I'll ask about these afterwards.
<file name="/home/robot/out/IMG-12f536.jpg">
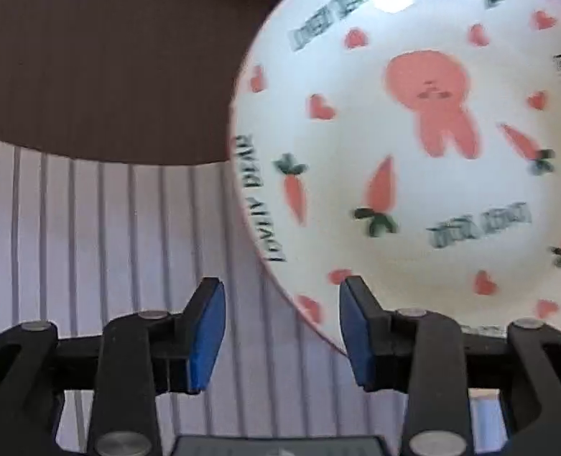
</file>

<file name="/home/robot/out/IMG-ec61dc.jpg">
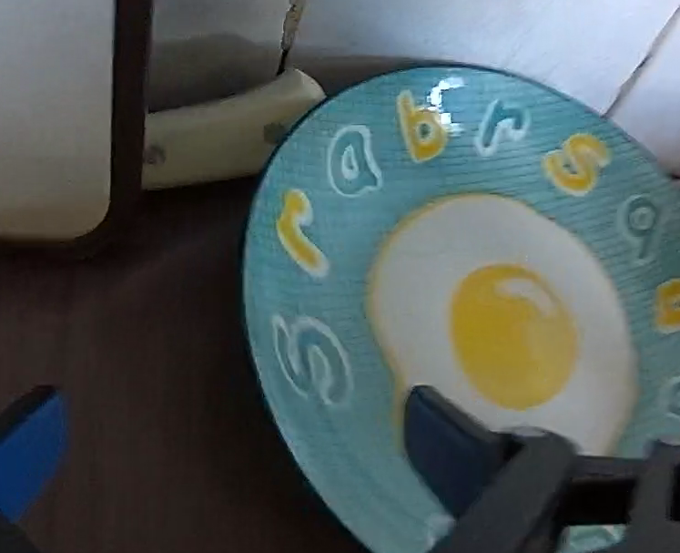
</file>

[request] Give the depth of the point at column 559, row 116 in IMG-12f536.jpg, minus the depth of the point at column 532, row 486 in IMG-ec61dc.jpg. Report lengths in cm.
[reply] 14.2
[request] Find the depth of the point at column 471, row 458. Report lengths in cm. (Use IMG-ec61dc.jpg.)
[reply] 11.0
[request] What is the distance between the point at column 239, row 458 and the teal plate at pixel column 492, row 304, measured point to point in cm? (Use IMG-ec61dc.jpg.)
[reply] 10.1
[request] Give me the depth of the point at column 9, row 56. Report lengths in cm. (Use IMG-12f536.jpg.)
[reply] 21.5
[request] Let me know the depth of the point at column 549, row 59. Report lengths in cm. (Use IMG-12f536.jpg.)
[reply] 22.8
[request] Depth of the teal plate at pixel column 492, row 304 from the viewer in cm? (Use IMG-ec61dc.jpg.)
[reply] 22.8
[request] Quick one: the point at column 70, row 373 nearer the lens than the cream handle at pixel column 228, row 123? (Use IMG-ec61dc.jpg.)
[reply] yes
